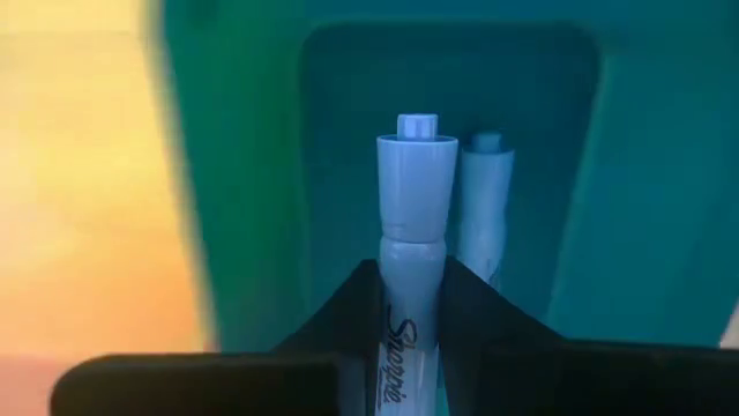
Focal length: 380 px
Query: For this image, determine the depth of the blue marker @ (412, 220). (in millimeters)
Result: 85mm, roughly.
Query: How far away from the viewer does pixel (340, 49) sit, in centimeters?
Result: 13.0cm or so.
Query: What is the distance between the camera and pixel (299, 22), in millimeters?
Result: Close to 129mm.
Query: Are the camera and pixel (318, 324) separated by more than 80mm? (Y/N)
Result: N
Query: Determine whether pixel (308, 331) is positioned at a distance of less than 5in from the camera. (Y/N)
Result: Y
